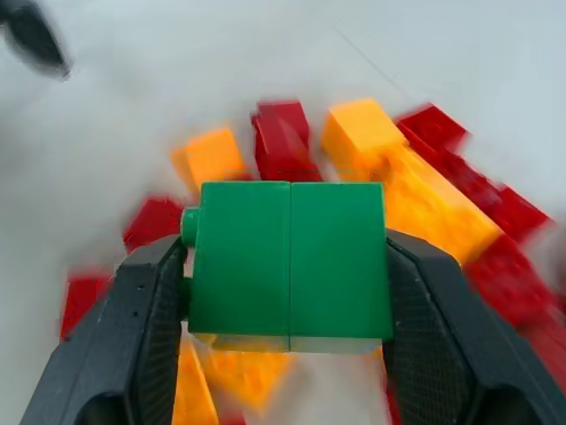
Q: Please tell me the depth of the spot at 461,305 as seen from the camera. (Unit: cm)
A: 6.9 centimeters
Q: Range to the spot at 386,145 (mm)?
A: 224 millimeters
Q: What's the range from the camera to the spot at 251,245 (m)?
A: 0.090 meters
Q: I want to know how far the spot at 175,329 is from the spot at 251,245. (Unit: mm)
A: 22 millimeters
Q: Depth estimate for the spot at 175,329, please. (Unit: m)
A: 0.082 meters
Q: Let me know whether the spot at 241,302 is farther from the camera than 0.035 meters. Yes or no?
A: yes
